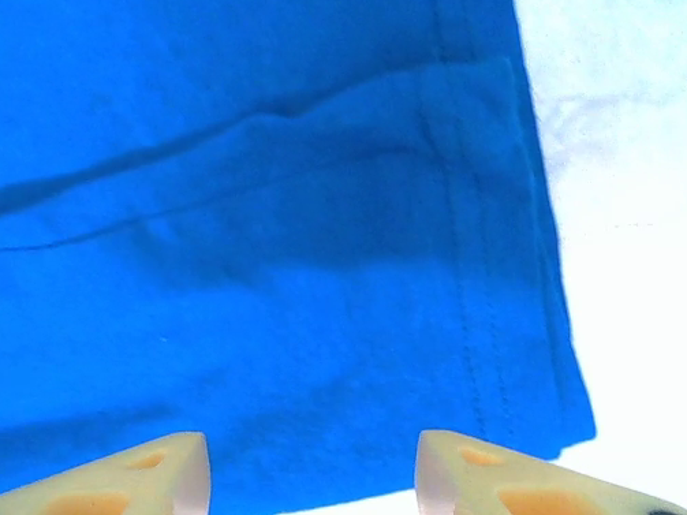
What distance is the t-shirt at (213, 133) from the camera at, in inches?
Looks like 4.9in.

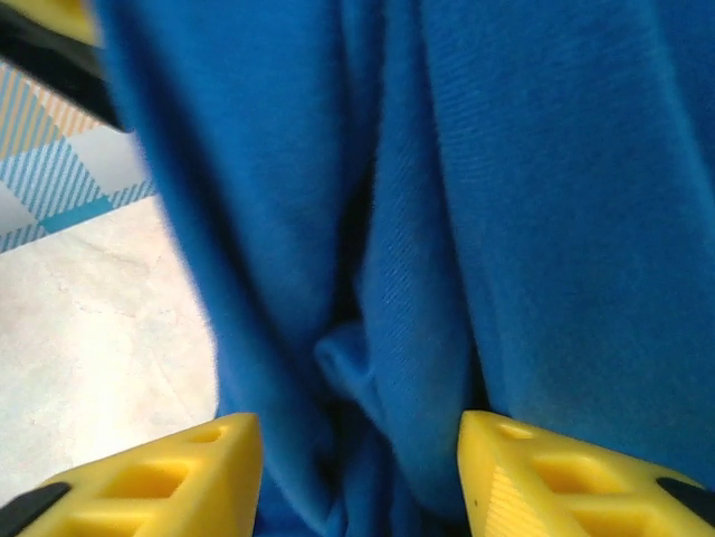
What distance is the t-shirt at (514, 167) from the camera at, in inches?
Looks like 2.4in.

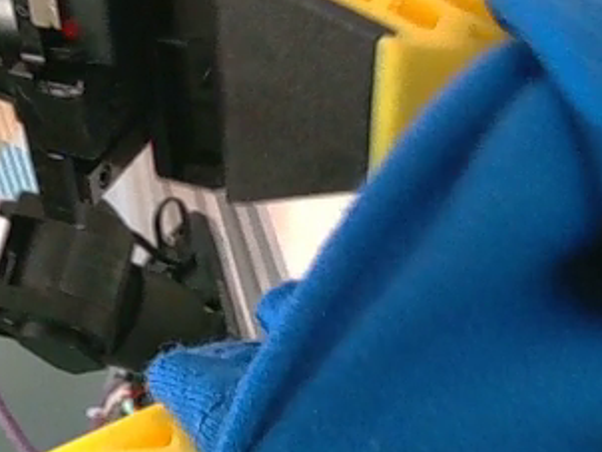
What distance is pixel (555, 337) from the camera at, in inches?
Looks like 3.6in.

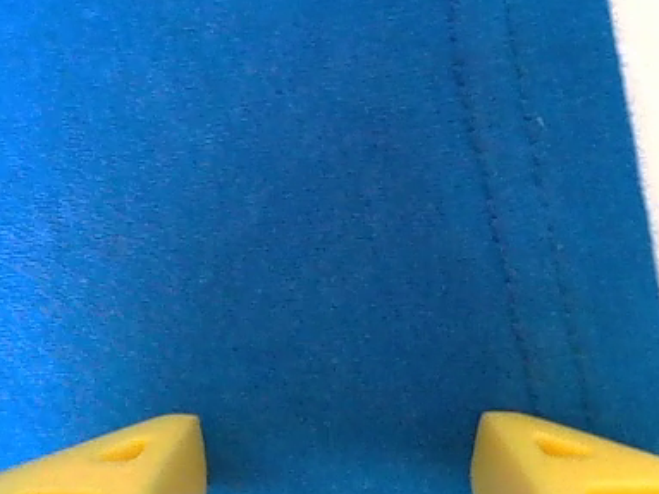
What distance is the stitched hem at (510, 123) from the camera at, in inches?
Looks like 3.2in.

